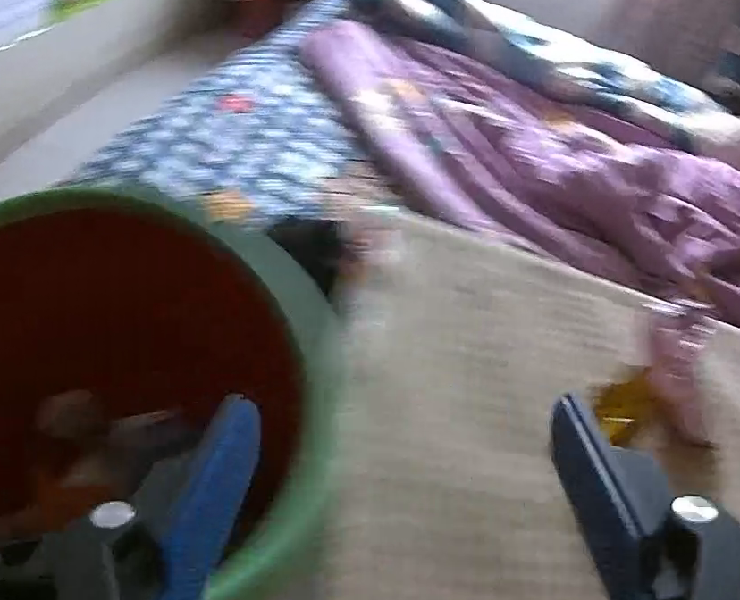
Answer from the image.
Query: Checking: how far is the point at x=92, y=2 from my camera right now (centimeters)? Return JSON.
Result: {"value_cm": 155.9}
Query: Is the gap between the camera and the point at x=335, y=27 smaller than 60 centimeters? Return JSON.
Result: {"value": false}
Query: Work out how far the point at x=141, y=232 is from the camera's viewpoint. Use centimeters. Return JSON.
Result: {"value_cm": 27.5}
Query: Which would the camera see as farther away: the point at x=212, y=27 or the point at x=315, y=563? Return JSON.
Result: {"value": "point at x=212, y=27"}
